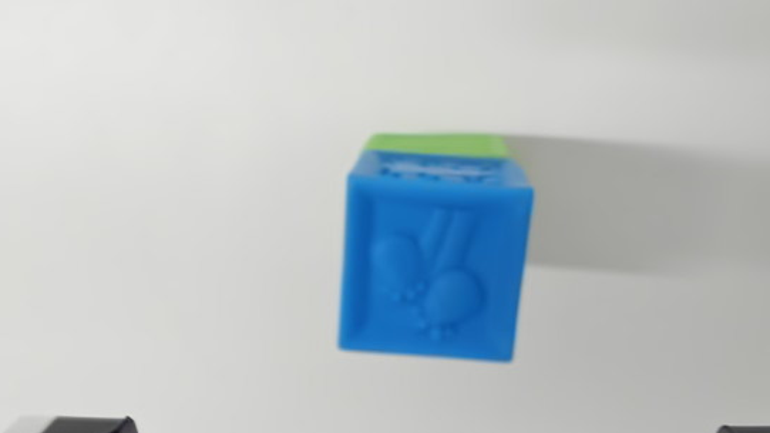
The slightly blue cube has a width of 5.2 centimeters.
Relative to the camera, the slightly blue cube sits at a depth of 20.7 centimeters.
